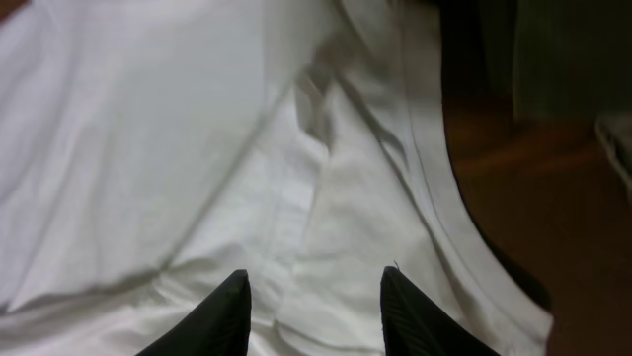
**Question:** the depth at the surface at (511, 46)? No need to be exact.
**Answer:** About 123 mm

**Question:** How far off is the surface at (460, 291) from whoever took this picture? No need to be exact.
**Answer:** About 179 mm

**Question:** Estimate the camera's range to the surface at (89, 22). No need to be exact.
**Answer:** About 215 mm

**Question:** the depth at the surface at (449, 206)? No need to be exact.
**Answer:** About 174 mm

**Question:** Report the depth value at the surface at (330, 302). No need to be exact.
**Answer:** About 197 mm

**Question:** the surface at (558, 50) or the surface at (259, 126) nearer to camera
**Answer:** The surface at (558, 50)

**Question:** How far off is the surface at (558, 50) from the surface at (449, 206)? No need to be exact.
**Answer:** About 88 mm

